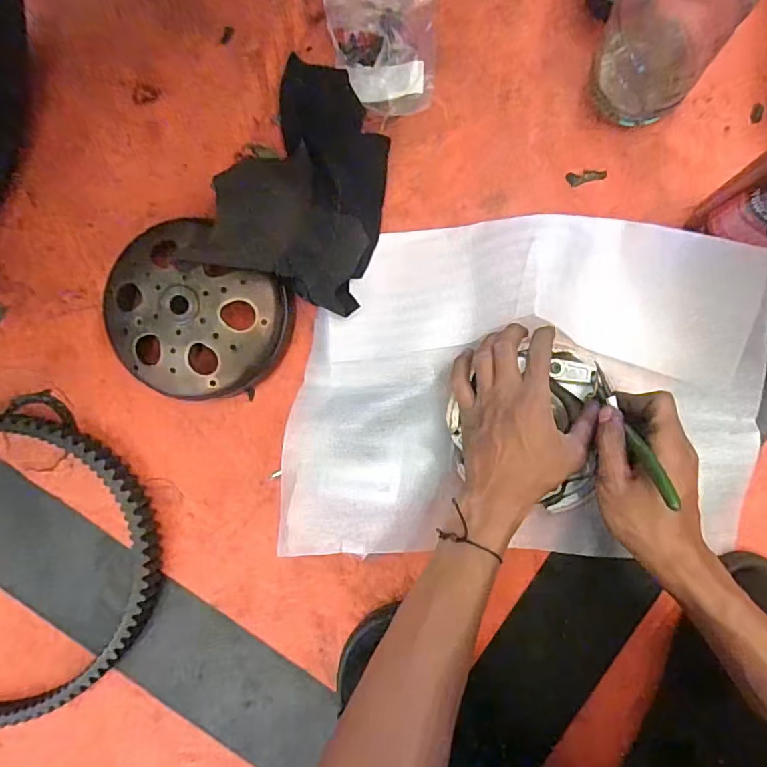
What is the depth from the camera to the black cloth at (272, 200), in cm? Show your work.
Opposite edges: (345, 71), (273, 275)
Real size across the view: about 18.3 cm
Size in the image = sqrt((345 - 273)^2 + (275 - 71)^2) = 216 px
Focal length: about 510 px
Depth = focal length * real size / size in the image = 510 * 18.3 / 216 = 43.2 cm
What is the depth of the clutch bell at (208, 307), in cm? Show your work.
Opposite edges: (102, 311), (294, 311)
Real size across the view: about 16.8 cm
Size in the image = 294 - 102 = 192 px
Depth = focal length * real size / size in the image = 510 * 16.8 / 192 = 44.6 cm
